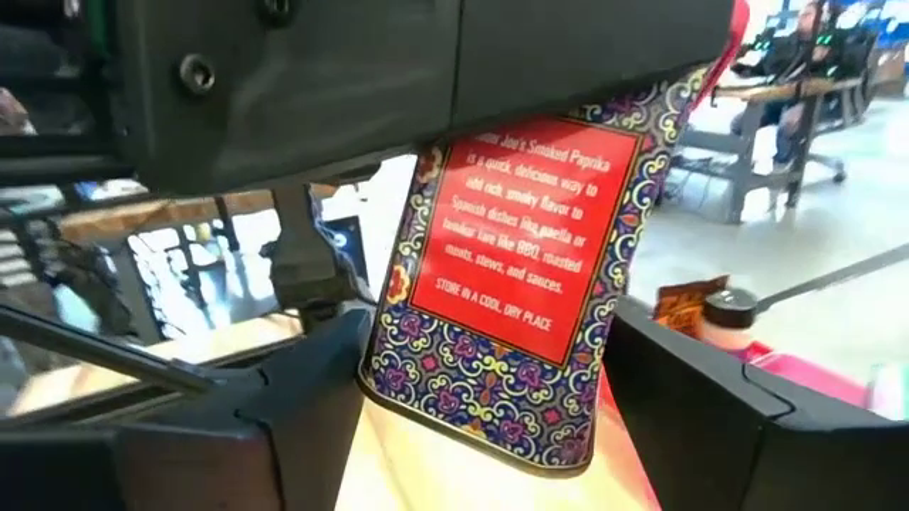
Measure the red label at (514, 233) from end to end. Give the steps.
Physical size ≈ 3.9 cm
Edges: (482, 334), (552, 120)
Apparent size = sqrt((552 - 482)^2 + (334 - 120)^2) = 225 px
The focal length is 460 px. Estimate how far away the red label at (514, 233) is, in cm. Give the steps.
Depth = focal length * physical size / apparent size = 460 * 3.9 / 225 = 8.0 cm
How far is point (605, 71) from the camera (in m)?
0.06
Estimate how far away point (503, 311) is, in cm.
8.3
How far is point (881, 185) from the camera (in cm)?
335.0
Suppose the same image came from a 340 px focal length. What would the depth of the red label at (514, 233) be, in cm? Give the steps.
Depth = focal length * physical size / apparent size = 340 * 3.9 / 225 = 5.9 cm
